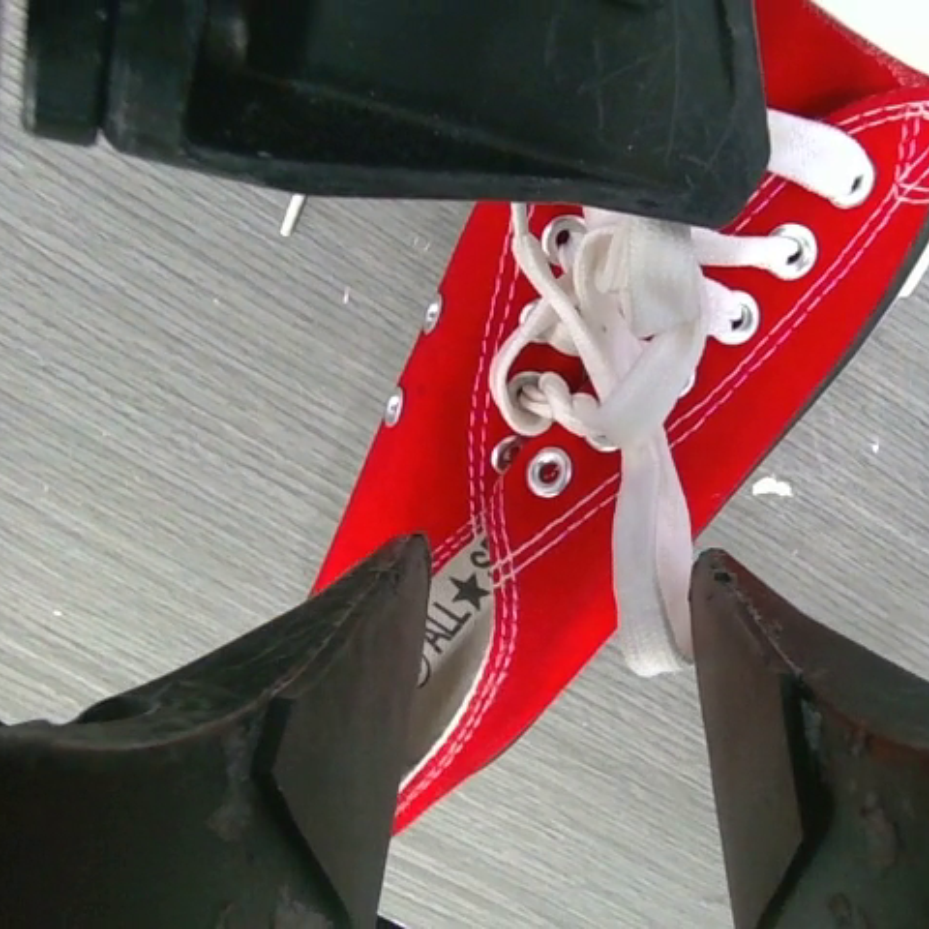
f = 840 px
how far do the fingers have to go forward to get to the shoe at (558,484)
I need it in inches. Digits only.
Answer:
0.8
